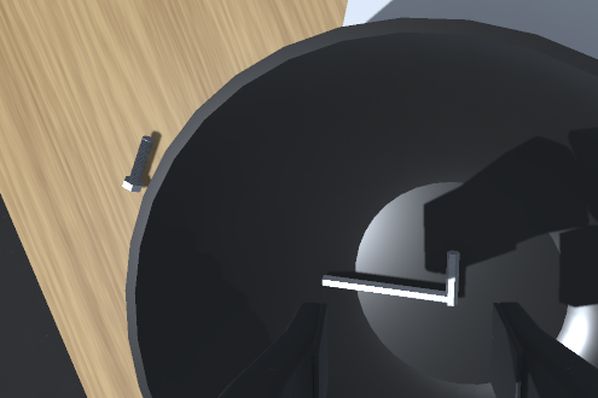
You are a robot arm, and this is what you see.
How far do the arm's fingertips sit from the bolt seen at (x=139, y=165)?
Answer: 11.7 cm
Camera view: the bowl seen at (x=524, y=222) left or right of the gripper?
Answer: Right
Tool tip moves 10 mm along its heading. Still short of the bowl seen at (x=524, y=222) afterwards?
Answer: Yep
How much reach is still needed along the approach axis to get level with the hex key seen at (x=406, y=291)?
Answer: 3.3 cm
